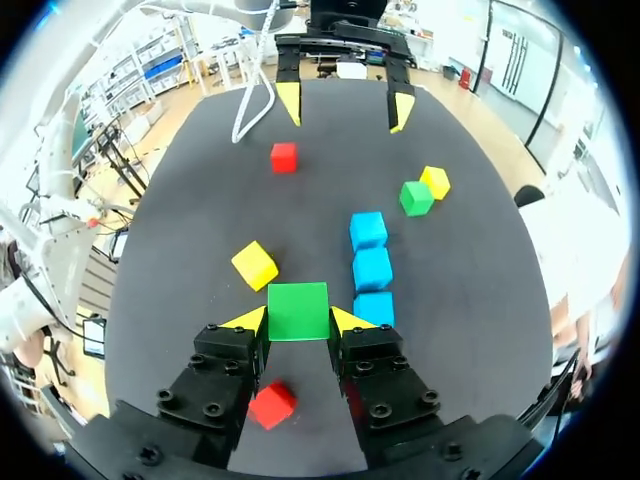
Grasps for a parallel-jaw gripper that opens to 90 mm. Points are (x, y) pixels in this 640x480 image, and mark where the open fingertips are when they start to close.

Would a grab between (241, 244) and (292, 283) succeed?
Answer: Yes

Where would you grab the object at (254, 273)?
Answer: [[238, 285], [278, 254]]

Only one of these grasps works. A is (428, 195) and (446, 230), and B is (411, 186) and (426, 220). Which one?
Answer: B

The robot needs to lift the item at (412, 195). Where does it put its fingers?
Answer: [[392, 193], [434, 212]]

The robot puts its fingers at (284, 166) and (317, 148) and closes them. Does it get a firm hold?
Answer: No

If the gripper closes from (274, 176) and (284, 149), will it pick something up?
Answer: Yes

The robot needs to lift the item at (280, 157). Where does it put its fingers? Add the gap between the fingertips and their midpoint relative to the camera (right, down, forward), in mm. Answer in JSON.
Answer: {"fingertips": [[266, 171], [302, 153]], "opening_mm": 60, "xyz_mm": [-29, -99, 285]}

